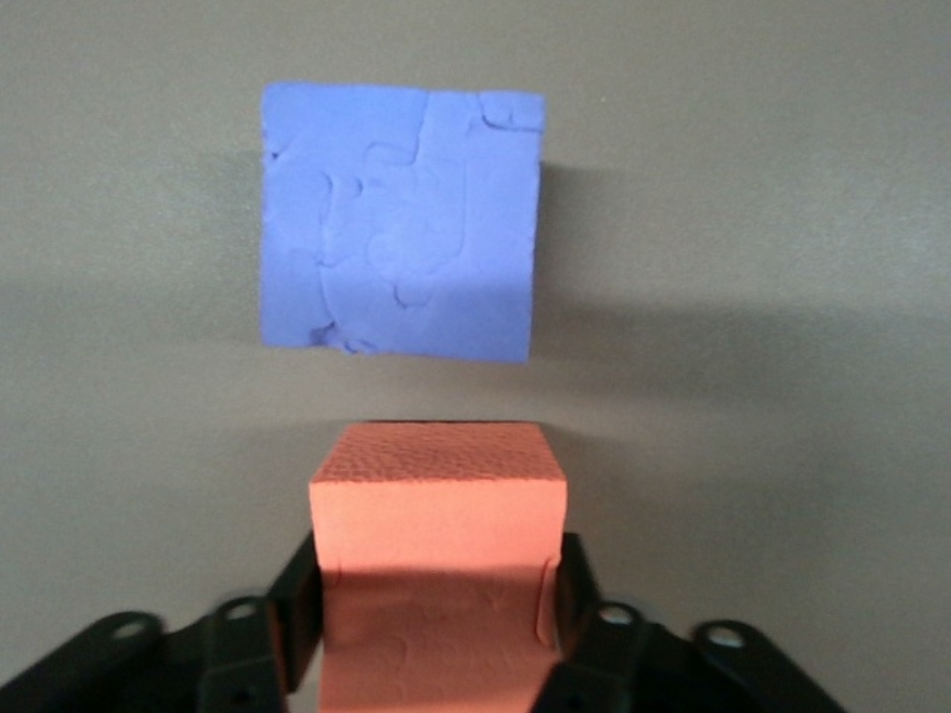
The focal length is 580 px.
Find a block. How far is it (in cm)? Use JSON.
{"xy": [401, 189], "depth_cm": 12.6}
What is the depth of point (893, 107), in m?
0.177
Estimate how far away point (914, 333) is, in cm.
18.6
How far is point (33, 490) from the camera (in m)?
0.201
